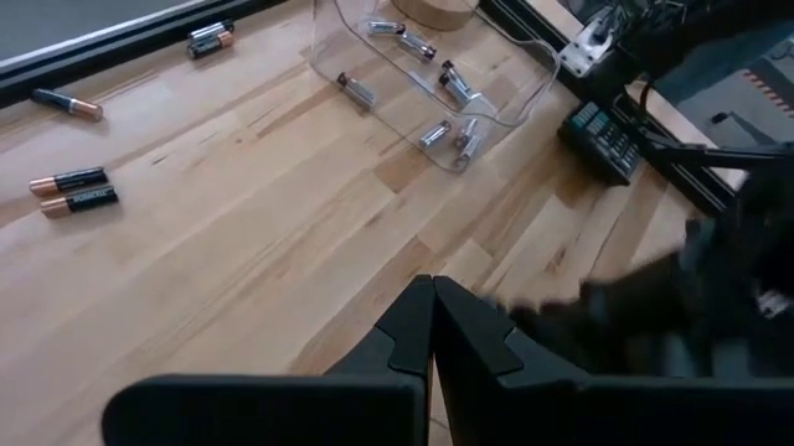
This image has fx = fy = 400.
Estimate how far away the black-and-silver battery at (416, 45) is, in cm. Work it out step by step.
True size ~ 5.1 cm
Edges: (402, 34), (432, 57)
Size in the image = sqrt((432 - 402)**2 + (57 - 34)**2) = 38 px
Depth = focal length * true size / size in the image = 400 * 5.1 / 38 = 53.7 cm
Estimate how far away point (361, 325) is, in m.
0.362
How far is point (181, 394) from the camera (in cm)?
3.5
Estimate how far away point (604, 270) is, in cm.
49.2
